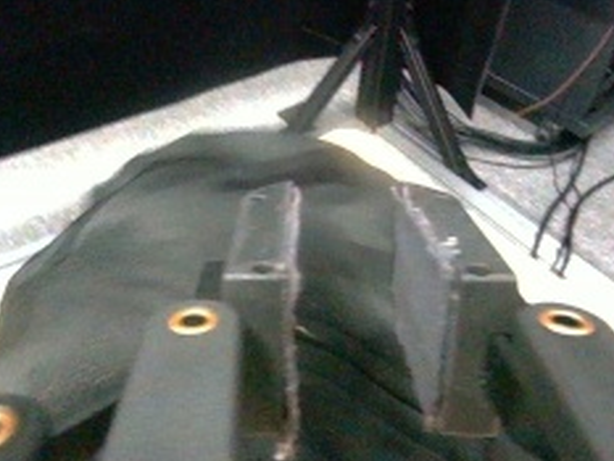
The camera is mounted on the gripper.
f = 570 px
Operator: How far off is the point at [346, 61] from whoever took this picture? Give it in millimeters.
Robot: 1409 mm
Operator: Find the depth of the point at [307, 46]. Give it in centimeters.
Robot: 143.0 cm
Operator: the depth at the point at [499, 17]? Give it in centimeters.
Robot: 131.1 cm
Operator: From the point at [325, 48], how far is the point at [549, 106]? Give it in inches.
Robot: 23.7 in
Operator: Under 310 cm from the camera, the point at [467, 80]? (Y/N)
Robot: Y
